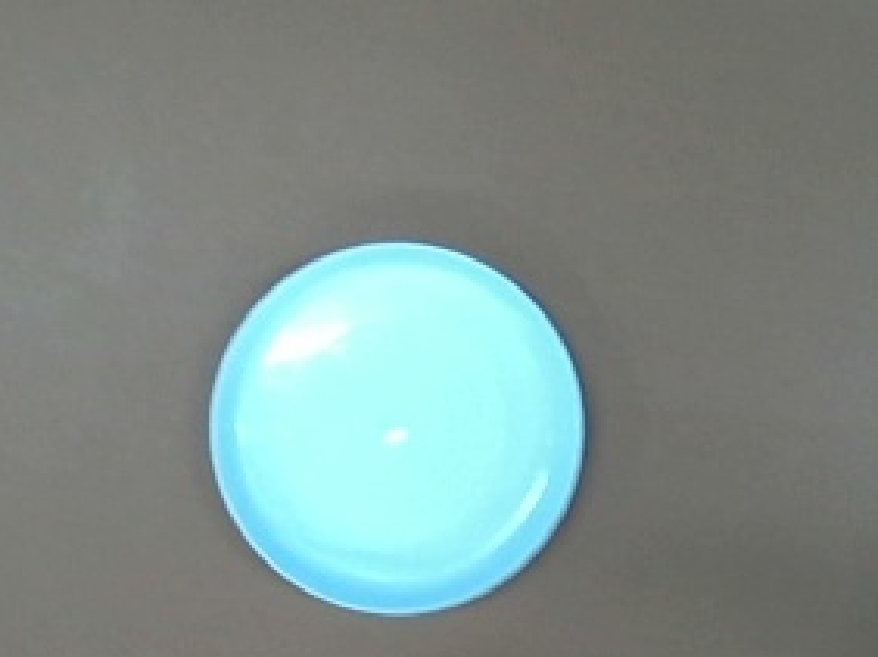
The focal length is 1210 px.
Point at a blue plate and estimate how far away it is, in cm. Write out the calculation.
Pixel: (400, 397)
Edges: (210, 429), (583, 429)
Size in the image = 583 − 210 = 373 px
Actual size ≈ 18.7 cm
Distance = focal length × actual size / size in the image = 1210 × 18.7 / 373 = 60.7 cm
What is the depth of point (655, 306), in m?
0.60
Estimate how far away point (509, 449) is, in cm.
60.9
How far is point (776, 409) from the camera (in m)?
0.60
